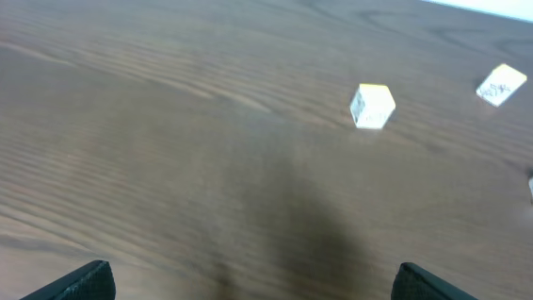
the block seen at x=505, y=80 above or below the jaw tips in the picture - Above
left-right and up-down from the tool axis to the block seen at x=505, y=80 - Right 28.8 cm, up 1.3 cm
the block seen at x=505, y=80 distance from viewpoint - 34.3 cm
